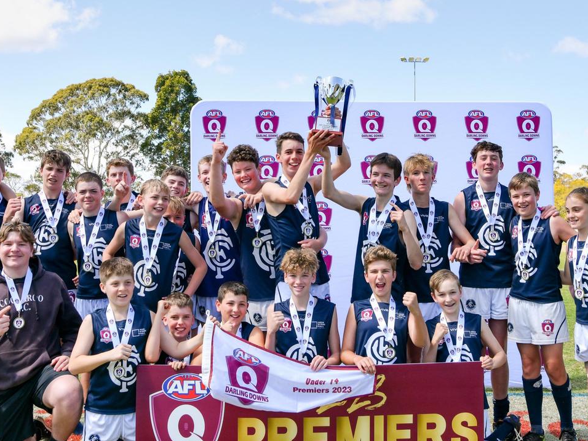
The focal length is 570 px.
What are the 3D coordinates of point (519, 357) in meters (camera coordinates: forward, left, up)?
(7.29, -2.85, -1.74)

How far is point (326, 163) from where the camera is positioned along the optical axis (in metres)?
4.85

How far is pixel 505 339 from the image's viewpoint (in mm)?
5444

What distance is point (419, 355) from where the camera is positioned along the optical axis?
4731 mm

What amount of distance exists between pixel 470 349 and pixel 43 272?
11.1 feet

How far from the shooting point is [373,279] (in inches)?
174

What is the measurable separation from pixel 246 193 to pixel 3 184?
2.59 m

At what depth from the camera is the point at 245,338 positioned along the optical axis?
4557mm

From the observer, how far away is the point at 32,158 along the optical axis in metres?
31.5

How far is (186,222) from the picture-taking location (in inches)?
228

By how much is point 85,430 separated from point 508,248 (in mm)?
3911

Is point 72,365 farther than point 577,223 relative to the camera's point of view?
No

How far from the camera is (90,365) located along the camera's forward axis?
156 inches

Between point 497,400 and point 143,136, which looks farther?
point 143,136

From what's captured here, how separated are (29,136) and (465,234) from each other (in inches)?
1226

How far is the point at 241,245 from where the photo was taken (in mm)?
5219

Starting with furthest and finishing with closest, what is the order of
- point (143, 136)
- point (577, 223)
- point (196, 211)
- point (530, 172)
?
1. point (143, 136)
2. point (530, 172)
3. point (196, 211)
4. point (577, 223)

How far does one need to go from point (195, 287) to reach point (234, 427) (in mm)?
1496

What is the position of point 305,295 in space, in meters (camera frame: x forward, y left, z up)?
(4.36, -0.09, -0.57)

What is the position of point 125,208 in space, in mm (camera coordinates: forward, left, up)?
(5979, 1779, 130)

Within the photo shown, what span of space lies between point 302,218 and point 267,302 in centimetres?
83

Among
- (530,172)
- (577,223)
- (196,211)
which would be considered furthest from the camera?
(530,172)

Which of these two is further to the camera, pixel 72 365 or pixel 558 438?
pixel 558 438
